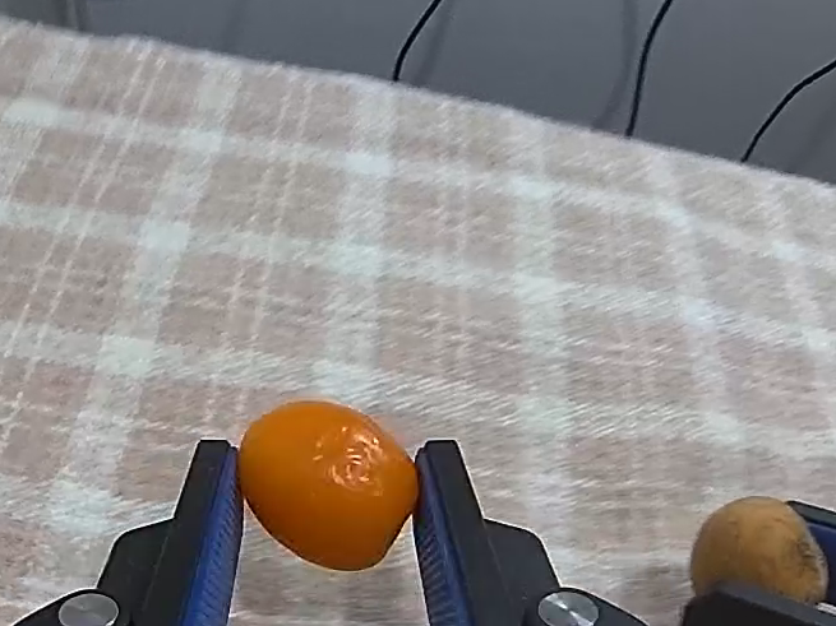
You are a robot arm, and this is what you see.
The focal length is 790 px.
Q1. A vertical line sweeps across the photo from right to left. Which does it reach last, the brown fruit at (x=757, y=548) or the small orange fruit at (x=329, y=483)?
A1. the small orange fruit

Q2. If this image were projected onto a thin screen and watched from in front of the screen, would the brown fruit at (x=757, y=548) appear to the right or left of the small orange fruit at (x=329, y=483)?
A2. right

Q3. Counting pixel columns from the left edge, does the checked cloth at (x=115, y=307) come after the middle column?
A3. no

